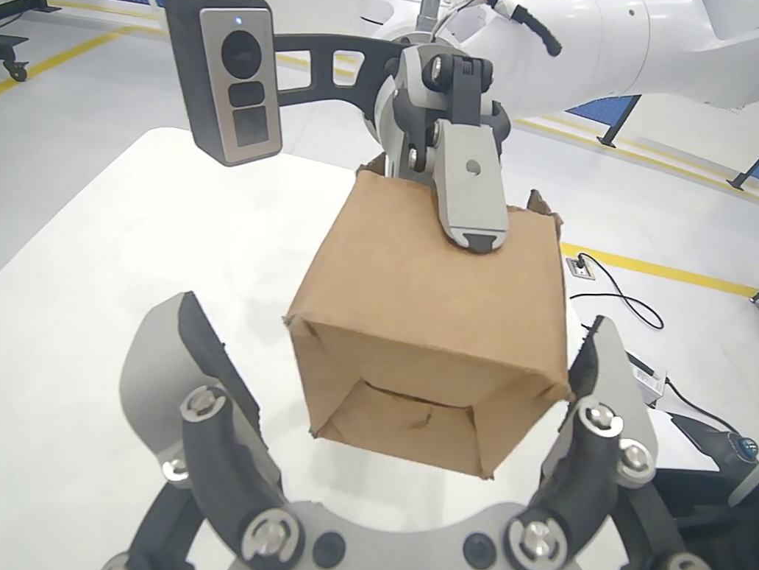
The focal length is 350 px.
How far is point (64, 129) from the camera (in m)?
1.368
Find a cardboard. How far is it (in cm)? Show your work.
Location: (432, 351)
Edges: (297, 293), (566, 351)
Apparent size = sqrt((566 - 297)**2 + (351 - 293)**2) = 275 px
Actual size ~ 7.6 cm
Depth = focal length * actual size / apparent size = 350 * 7.6 / 275 = 9.7 cm
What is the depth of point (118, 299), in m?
0.293
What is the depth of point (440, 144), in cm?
12.5
